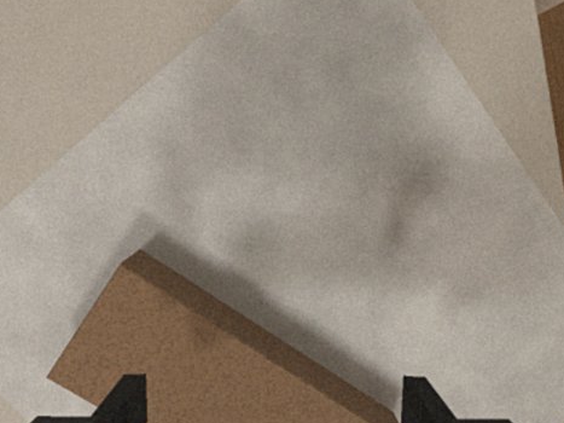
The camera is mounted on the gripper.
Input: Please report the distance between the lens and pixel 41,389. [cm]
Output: Roughly 23 centimeters.
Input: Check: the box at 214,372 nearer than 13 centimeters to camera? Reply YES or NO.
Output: NO
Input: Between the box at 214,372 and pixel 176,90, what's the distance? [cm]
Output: Roughly 14 centimeters.
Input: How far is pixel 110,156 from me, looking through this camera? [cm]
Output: 22 centimeters or so.
